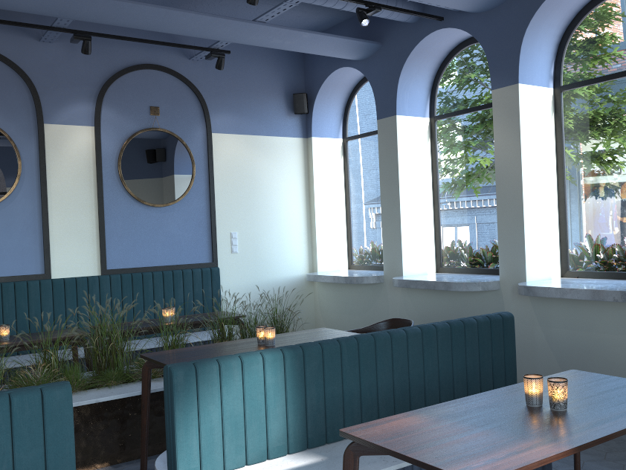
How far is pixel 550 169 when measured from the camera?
5732mm

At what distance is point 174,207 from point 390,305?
259 cm

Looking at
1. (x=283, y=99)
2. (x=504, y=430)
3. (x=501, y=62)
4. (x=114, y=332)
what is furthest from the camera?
(x=283, y=99)

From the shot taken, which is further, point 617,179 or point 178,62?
point 178,62

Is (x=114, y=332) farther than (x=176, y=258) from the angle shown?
No

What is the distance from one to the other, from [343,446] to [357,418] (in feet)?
0.62

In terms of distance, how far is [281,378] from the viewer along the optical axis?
3.10 m

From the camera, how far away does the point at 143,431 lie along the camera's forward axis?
4.32 meters

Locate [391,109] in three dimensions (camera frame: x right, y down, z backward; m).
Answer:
(0.83, -1.32, -6.91)

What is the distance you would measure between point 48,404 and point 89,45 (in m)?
4.58

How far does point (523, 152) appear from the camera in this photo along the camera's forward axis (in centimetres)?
554

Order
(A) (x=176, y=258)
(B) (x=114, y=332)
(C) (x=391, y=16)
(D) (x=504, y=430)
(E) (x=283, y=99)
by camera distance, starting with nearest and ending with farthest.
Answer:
(D) (x=504, y=430)
(B) (x=114, y=332)
(C) (x=391, y=16)
(A) (x=176, y=258)
(E) (x=283, y=99)

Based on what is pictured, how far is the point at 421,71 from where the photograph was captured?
6.88 m

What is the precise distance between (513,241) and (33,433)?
4227 mm

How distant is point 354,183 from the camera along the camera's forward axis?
833 centimetres

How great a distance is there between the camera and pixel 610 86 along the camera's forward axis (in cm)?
534

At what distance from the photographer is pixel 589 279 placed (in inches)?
216

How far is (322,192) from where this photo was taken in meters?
8.27

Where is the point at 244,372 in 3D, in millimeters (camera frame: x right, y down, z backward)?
(-310, 621, -2997)

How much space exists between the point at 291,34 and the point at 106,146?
2.25 meters

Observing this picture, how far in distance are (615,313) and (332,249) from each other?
405cm

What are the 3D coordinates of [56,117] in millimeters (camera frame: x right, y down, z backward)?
(-2546, -1165, -6670)

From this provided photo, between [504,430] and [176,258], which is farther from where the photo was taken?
[176,258]
